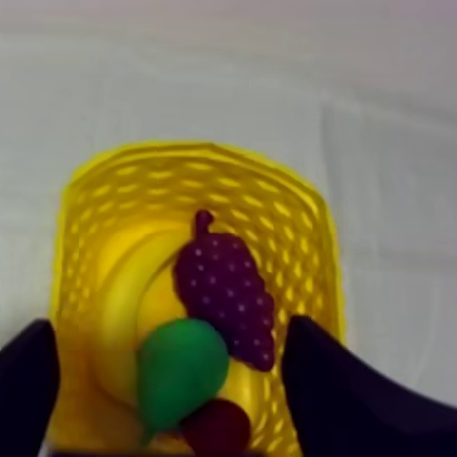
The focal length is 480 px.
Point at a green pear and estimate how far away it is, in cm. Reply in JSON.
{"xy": [181, 366], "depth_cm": 29.6}
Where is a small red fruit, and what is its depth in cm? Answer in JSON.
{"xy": [215, 424], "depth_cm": 29.8}
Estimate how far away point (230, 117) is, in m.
0.466
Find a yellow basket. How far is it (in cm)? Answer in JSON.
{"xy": [131, 164], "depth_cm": 30.1}
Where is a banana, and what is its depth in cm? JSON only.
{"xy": [119, 304], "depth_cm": 34.8}
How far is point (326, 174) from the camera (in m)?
0.466
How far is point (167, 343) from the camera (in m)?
0.306
